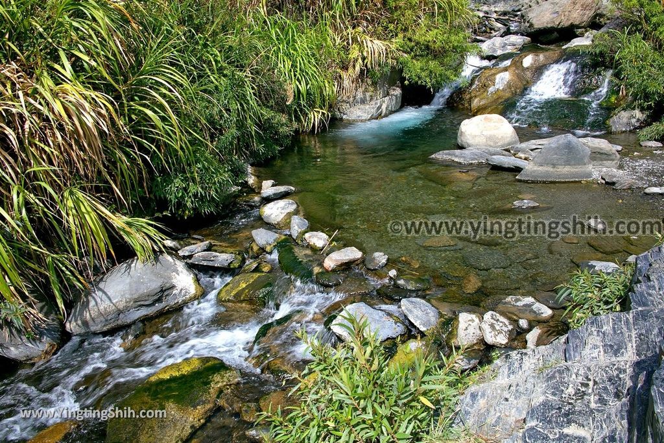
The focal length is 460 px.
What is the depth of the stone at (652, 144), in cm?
730.1
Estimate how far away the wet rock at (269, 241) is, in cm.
512.9
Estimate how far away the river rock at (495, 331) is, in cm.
339.3
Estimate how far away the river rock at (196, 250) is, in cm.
496.1
